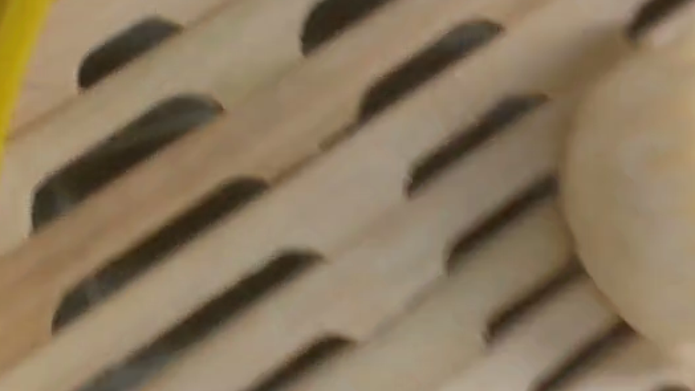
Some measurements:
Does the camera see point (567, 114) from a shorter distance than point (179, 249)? no
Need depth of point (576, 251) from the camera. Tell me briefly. About 231 millimeters from the camera.
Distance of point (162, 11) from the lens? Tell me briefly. Depth: 202 millimeters.
